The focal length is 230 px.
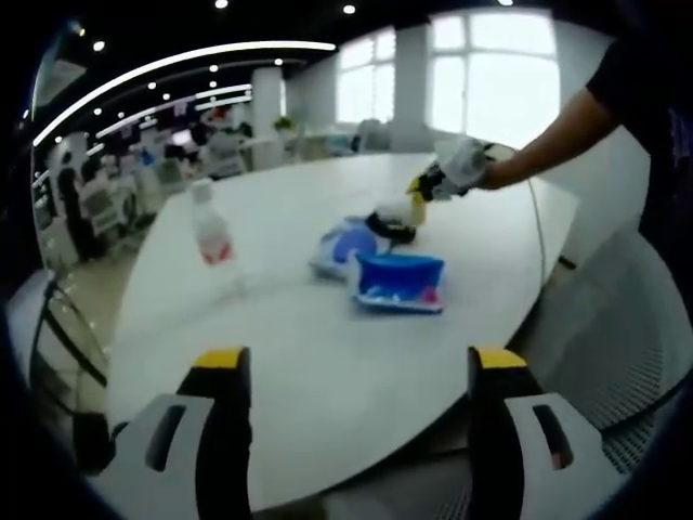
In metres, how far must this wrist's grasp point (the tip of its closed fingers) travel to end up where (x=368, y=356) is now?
0.136

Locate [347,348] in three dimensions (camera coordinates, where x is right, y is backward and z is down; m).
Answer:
(-0.011, -0.253, 0.109)

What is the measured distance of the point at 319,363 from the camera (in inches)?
9.24

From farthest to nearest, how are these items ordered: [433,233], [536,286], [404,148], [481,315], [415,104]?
[415,104], [404,148], [433,233], [536,286], [481,315]

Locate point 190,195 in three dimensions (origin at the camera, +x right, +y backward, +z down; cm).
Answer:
(-72.2, -78.4, -25.8)

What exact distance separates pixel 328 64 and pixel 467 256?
5.307 m

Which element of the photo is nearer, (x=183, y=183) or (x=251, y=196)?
(x=251, y=196)

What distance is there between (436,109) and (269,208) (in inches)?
112.89

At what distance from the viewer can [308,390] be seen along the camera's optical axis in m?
0.205

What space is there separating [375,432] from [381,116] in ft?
13.041

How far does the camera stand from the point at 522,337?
0.247 m

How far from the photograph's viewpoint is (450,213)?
1.923 ft

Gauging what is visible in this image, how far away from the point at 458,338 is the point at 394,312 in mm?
93

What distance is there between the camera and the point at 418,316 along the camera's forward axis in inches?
11.54

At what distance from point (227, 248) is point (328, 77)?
205.13 inches

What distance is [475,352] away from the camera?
0.097m

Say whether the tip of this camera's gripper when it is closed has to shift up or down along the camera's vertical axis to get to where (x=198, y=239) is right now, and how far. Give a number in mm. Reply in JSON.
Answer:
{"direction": "up", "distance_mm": 70}

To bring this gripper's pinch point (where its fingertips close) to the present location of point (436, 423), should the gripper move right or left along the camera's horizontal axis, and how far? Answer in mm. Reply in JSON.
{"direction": "right", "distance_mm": 81}

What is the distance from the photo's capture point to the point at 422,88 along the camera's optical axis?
2.416 m

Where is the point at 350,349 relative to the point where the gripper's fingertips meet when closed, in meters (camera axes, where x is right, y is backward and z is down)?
(-0.005, -0.127, 0.059)

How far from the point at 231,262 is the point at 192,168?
2.281 meters

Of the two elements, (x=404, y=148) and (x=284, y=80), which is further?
(x=284, y=80)

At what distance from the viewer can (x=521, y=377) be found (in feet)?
0.226

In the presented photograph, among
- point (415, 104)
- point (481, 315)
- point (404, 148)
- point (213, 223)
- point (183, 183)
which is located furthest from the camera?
point (415, 104)

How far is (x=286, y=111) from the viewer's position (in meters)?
5.050

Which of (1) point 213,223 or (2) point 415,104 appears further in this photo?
(2) point 415,104

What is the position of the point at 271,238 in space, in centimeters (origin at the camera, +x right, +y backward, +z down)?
(-18.1, -46.5, -3.4)
